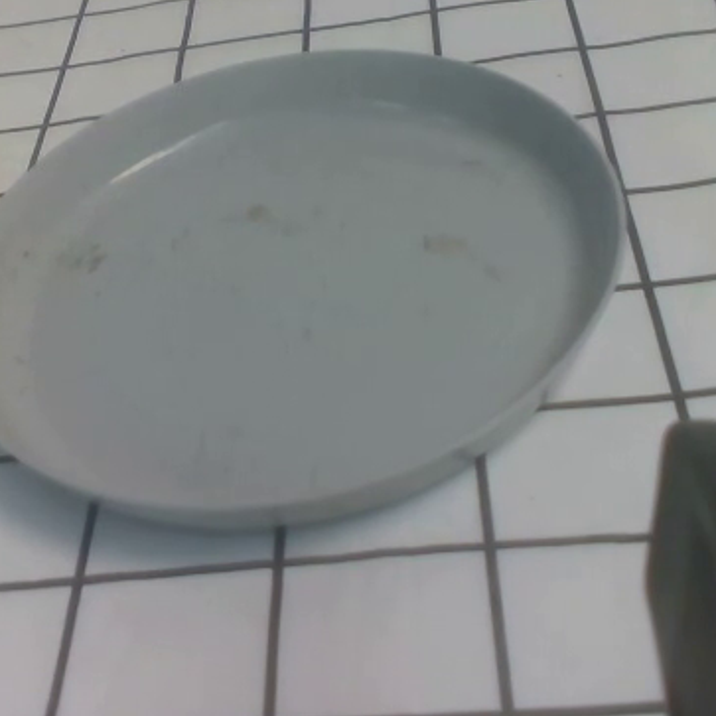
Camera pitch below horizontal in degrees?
46
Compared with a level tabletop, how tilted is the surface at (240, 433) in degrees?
1
